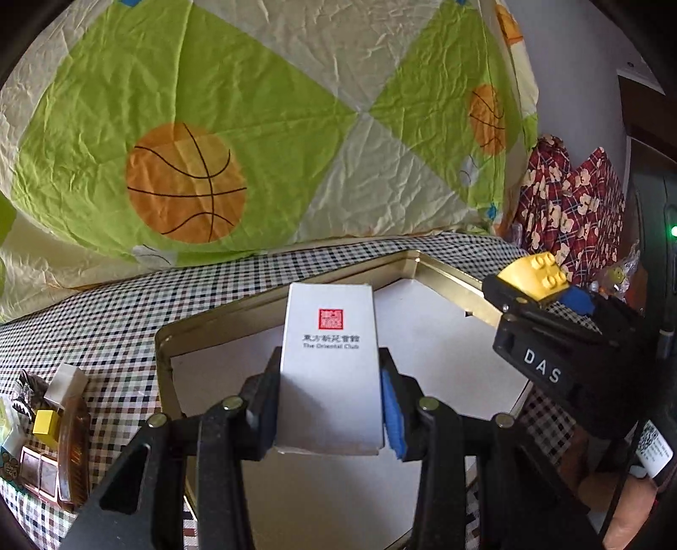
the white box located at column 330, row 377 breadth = 40 mm.
